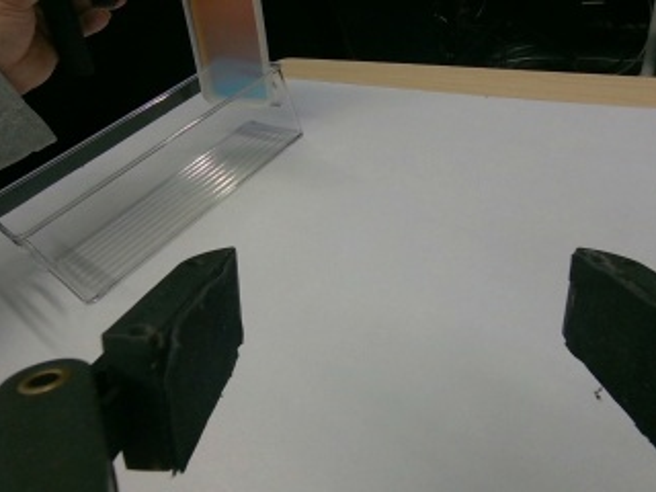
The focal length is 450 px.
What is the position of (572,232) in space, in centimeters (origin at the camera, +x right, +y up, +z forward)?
(15.2, 0.8, 26.5)

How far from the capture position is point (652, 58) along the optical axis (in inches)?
53.35

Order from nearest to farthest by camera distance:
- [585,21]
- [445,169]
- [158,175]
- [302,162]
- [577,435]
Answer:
[577,435] < [445,169] < [302,162] < [158,175] < [585,21]

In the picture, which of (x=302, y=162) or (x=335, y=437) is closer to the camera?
(x=335, y=437)

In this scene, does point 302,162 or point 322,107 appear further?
point 322,107

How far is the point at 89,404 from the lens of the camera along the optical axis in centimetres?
5.8

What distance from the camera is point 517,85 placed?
1.470ft

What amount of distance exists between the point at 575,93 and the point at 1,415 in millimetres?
476

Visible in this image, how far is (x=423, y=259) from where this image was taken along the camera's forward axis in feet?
0.942

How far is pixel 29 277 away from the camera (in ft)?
1.335

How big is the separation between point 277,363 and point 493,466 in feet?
0.420

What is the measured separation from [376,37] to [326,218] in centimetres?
140.9

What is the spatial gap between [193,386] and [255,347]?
0.676 feet

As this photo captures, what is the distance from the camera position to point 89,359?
0.312 meters

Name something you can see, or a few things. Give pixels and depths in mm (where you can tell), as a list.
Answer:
- case (226,46): 414 mm
- tray (136,175)

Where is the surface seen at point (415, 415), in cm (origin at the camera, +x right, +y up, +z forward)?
(4.3, -8.3, 21.5)

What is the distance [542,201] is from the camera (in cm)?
29.0

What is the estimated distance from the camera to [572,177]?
0.298m
